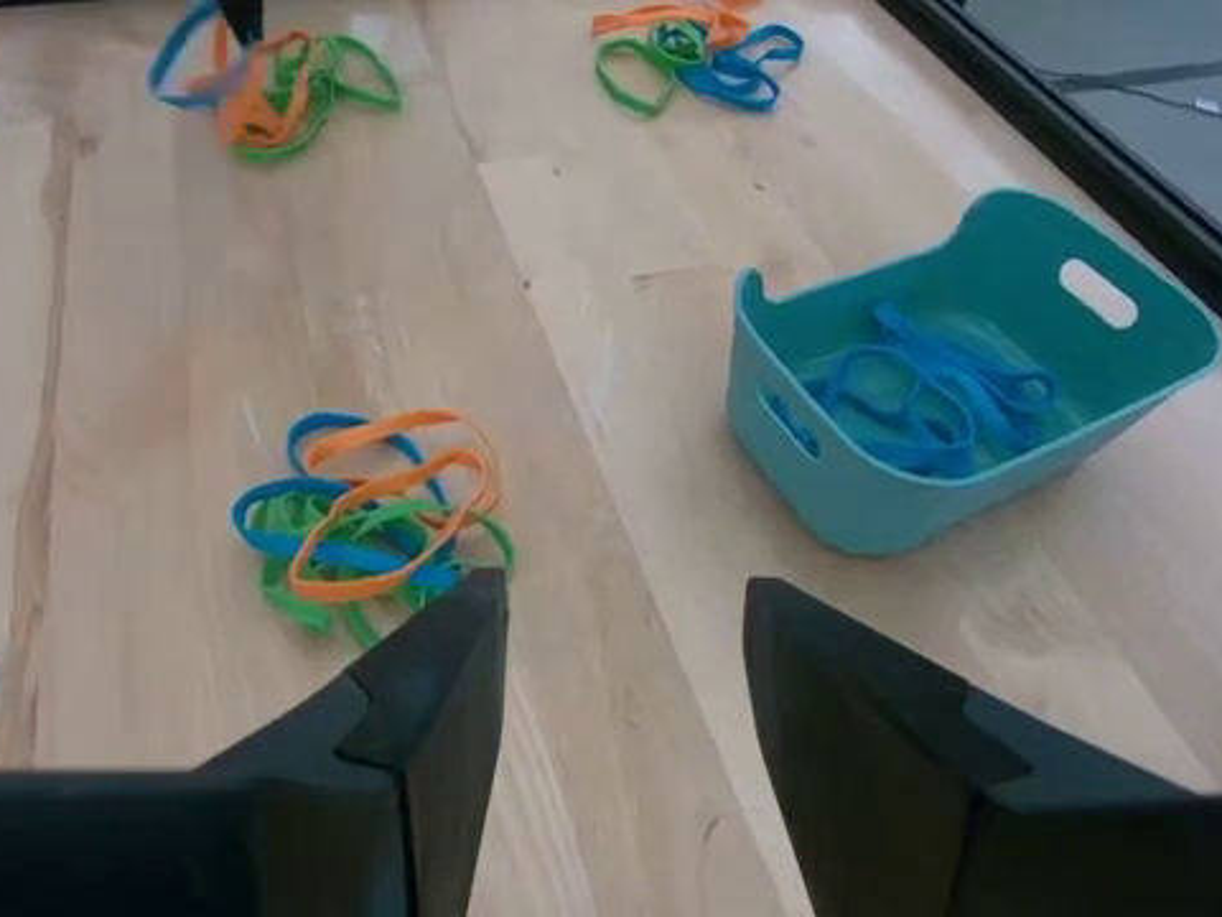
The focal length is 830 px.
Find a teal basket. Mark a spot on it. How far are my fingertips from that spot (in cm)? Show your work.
Where the fingertips would meet: at (636, 604), depth: about 10.9 cm
Teal basket: at (978, 289), depth: about 33.9 cm
Ahead = object depth - fingertip depth = 33.9 - 10.9 = 23.0 cm
Right of the fingertips: about 16.4 cm
Down from the fingertips: about -9.0 cm
Distance = sqrt(ahead^2 + right^2 + down^2) = sqrt(23.0^2 + 16.4^2 + (-9.0)^2) = 29.6 cm
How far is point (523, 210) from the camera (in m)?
0.388
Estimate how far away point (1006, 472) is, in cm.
23.8
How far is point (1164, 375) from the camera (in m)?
0.288
